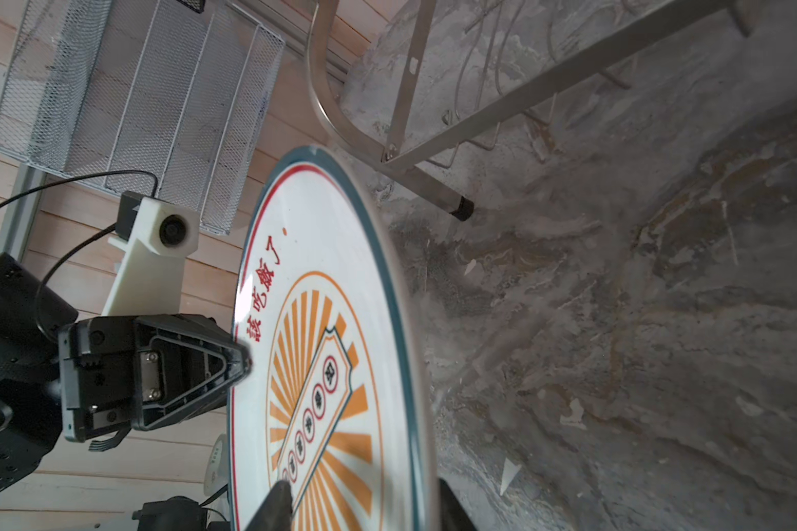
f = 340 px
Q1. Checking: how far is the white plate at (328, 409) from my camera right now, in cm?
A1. The camera sees the white plate at a depth of 11.7 centimetres.

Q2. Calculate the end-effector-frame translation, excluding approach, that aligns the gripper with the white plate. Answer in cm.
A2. The in-plane displacement between the gripper axis and the white plate amounts to 0.8 centimetres to the left and 0.5 centimetres up.

